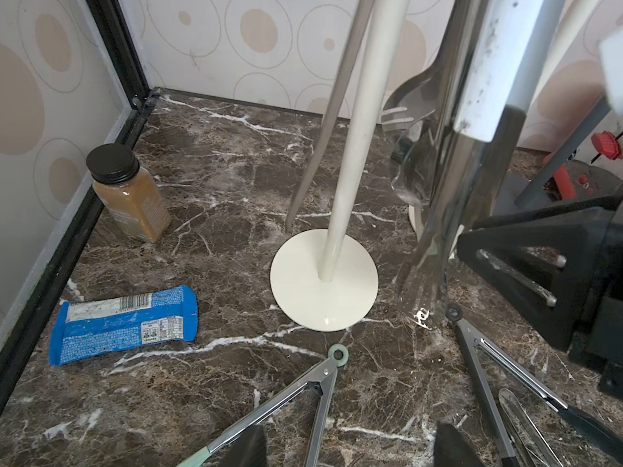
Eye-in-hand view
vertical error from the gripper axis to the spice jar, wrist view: up by 0.3 in
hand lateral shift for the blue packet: left by 9.0 in
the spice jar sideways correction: left by 9.0 in
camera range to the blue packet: 12.9 in
